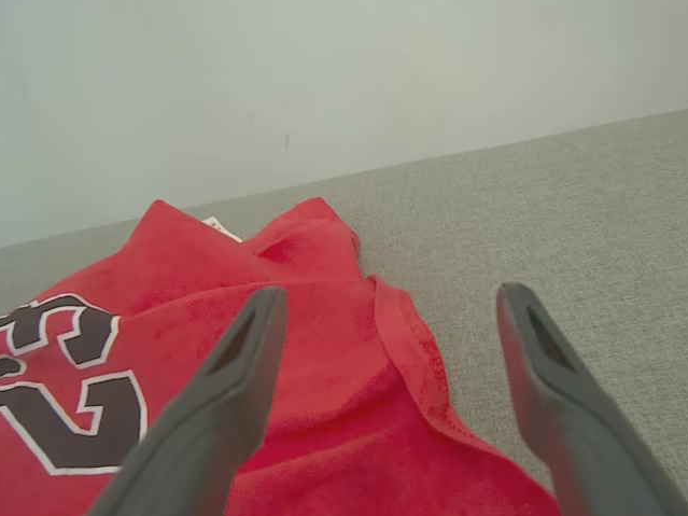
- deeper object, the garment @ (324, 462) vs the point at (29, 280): the point at (29, 280)
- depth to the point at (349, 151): 65cm
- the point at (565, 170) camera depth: 37cm
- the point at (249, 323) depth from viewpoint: 10cm
